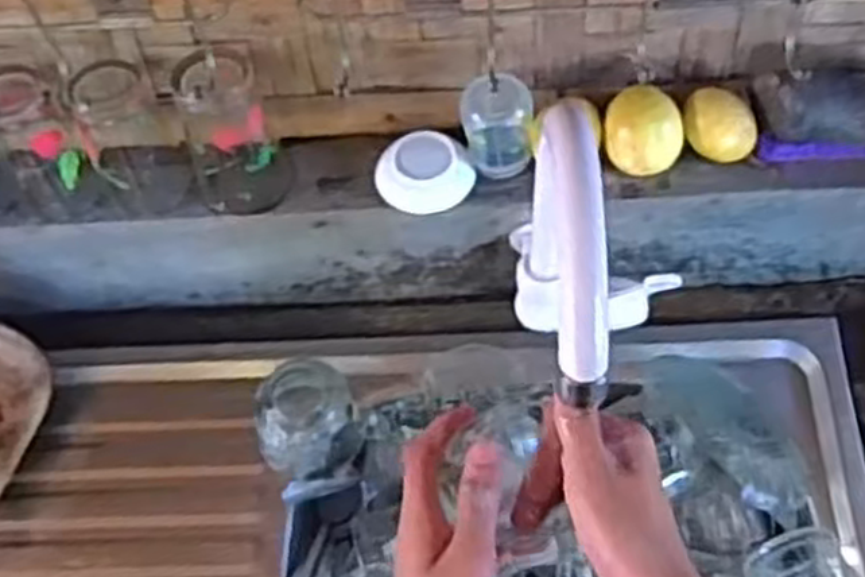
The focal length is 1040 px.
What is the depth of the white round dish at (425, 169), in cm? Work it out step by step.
Edge pixels: (373, 174), (476, 174)
Actual size ≈ 7.3 cm
Apparent size = 476 − 373 = 103 px
Depth = focal length × actual size ÷ apparent size = 1040 × 7.3 ÷ 103 = 73.7 cm
